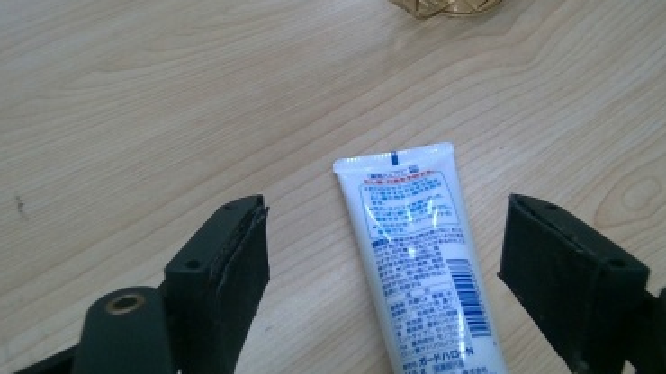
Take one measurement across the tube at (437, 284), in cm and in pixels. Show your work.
Actual size ≈ 4.3 cm
Opposite edges: (375, 300), (478, 274)
Apparent size = √((478 − 375)² + (300 − 274)²) = 106 px
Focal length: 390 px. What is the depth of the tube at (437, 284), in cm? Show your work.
Depth = focal length × actual size ÷ apparent size = 390 × 4.3 ÷ 106 = 15.8 cm
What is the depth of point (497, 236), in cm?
19.0
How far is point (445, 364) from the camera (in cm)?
14.3
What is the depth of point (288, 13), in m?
0.248
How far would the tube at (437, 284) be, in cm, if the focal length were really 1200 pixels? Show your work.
Depth = focal length × actual size ÷ apparent size = 1200 × 4.3 ÷ 106 = 48.7 cm
